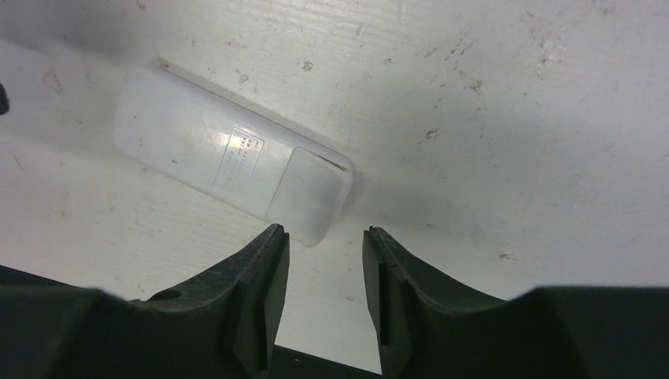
the remote control located at (229, 162) horizontal side vs hand	left
the remote control located at (229, 162) ahead of fingertips along the approach axis (mm)	51
